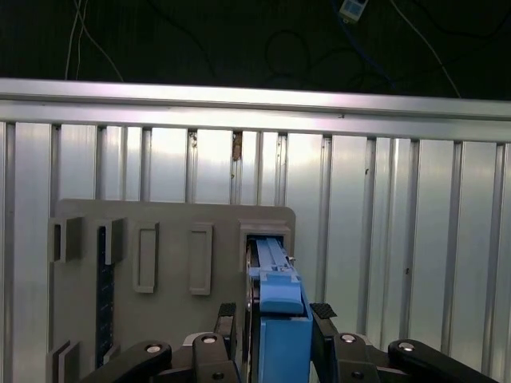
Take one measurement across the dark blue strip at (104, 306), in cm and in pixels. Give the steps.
Physical size ≈ 10.4 cm
Edge pixels: (104, 357), (106, 232)
Apparent size = sqrt((106 - 104)^2 + (357 - 232)^2) = 125 px
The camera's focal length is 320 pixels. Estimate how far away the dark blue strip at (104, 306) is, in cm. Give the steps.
Distance = focal length * physical size / apparent size = 320 * 10.4 / 125 = 26.6 cm
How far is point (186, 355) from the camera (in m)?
0.110
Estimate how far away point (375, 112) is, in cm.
28.2
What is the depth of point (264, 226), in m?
0.250
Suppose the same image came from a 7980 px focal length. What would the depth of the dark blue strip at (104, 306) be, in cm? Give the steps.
Distance = focal length * physical size / apparent size = 7980 * 10.4 / 125 = 663.9 cm
